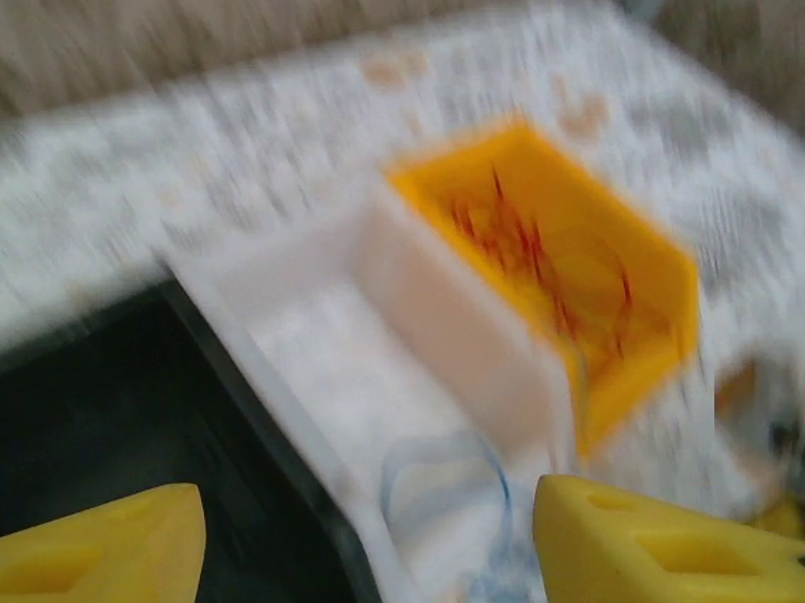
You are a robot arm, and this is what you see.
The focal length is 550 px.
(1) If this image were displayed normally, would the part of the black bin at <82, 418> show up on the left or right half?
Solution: left
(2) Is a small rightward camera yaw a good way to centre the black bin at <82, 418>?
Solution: no
